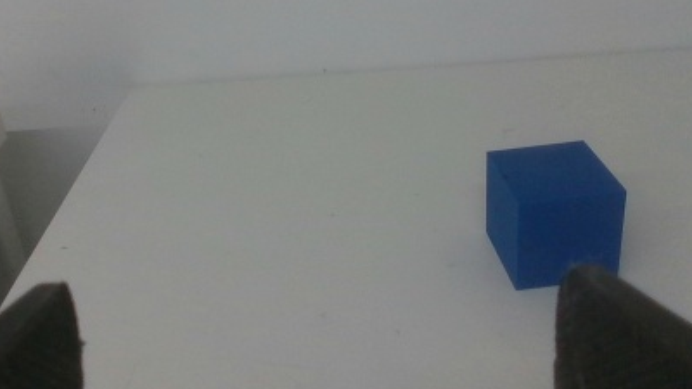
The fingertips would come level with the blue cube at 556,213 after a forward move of 22.6 cm.
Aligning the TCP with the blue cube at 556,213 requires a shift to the right.
